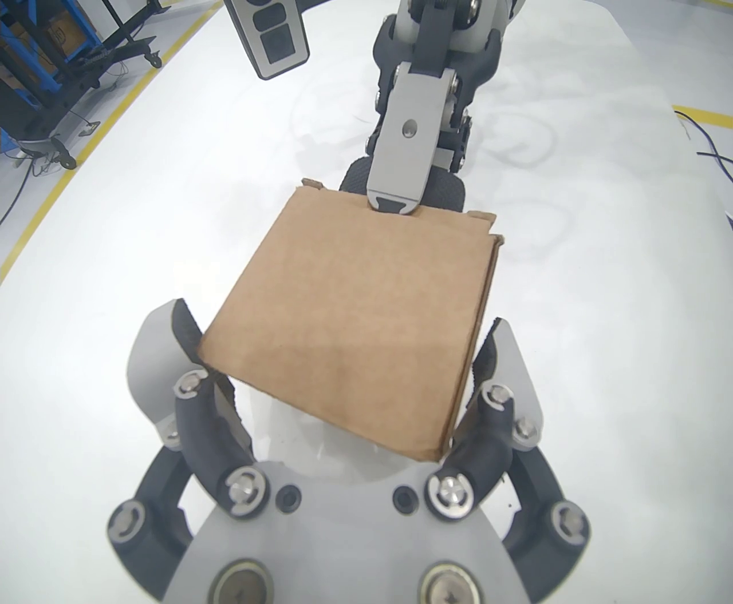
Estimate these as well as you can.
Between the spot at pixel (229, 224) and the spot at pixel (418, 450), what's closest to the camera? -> the spot at pixel (418, 450)
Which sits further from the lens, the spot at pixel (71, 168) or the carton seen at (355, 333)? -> the spot at pixel (71, 168)
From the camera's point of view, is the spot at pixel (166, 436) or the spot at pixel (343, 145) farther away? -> the spot at pixel (343, 145)
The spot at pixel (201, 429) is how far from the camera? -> ~68 millimeters
